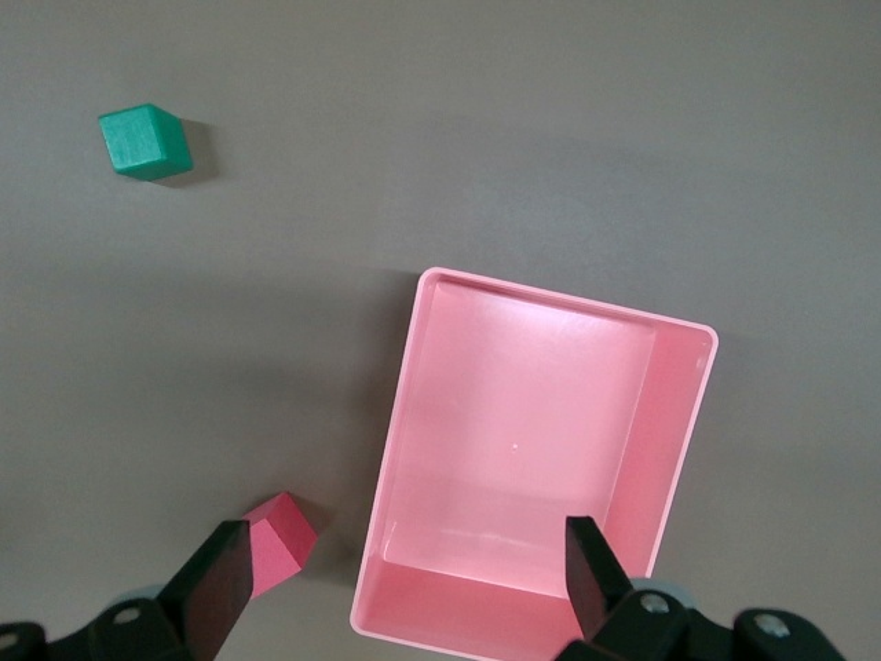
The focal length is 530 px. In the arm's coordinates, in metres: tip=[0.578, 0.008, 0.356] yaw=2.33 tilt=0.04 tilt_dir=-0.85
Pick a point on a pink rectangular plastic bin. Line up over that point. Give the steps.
Pink rectangular plastic bin: pixel (661, 412)
Spot straight below the gripper: (443, 352)
Offset right in the image ≈ 0.195 m
Offset up in the image ≈ -0.050 m
Image right, in the arm's axes = (cos(yaw), sin(yaw)) = (cos(2.33), sin(2.33)) = (-0.688, 0.725)
Image up, in the arm's axes = (-sin(yaw), cos(yaw)) = (-0.725, -0.688)
Move = offset right × image right + offset up × image up = 0.195 × (-0.688, 0.725) + (-0.050) × (-0.725, -0.688) = (-0.098, 0.176) m
New position = tip + move = (0.578, 0.008) + (-0.098, 0.176) = (0.480, 0.184) m
Length of the move = √((-0.098)² + 0.176²) = 0.201 m
Lined up before moving (within 0.02 m)? 0.201 ≥ 0.02, so no
